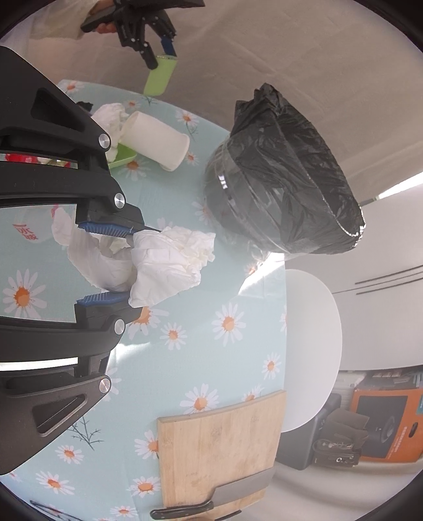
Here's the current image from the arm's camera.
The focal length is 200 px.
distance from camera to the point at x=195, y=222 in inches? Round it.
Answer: 12 inches
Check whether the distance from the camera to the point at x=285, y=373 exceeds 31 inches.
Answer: nope
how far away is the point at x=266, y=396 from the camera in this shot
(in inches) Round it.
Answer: 11 inches
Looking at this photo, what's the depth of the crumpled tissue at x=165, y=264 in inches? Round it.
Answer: 3 inches
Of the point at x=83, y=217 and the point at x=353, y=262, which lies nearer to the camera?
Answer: the point at x=83, y=217
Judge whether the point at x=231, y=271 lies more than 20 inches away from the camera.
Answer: nope
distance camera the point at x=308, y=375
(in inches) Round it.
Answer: 14 inches
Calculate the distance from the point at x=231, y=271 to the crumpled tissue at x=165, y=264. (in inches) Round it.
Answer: 10 inches
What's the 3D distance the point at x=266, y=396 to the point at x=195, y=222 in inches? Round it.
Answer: 13 inches
